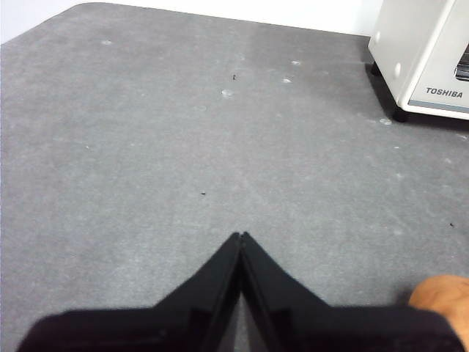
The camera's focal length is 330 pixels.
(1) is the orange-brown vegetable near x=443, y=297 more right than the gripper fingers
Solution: Yes.
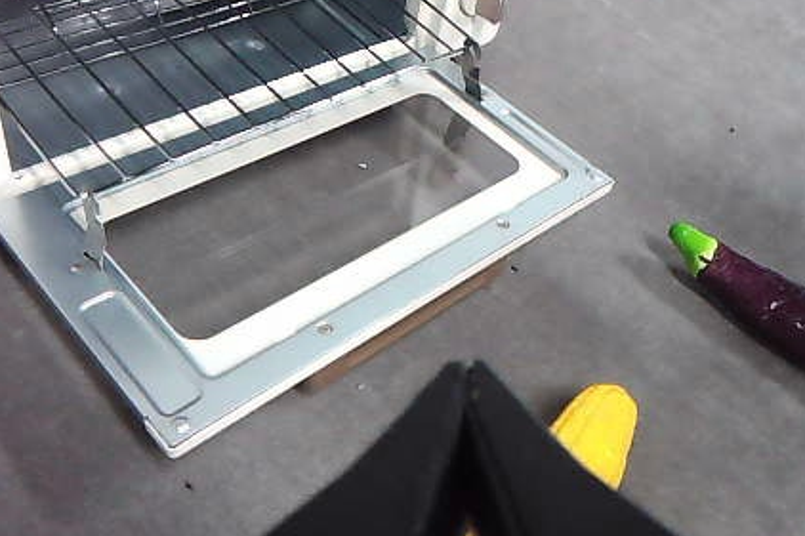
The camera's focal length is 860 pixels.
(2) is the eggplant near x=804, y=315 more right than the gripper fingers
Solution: Yes.
